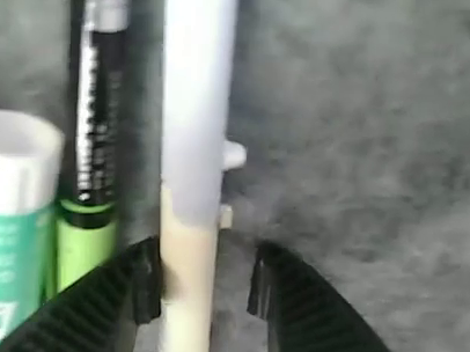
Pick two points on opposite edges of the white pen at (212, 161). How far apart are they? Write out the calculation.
True size ≈ 1.7 cm
Opposite edges: (161, 160), (244, 162)
Size in pixels = √((244 - 161)² + (162 - 160)²) = 83 px
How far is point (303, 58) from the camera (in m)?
0.098
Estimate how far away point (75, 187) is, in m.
0.104
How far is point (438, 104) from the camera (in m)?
0.101
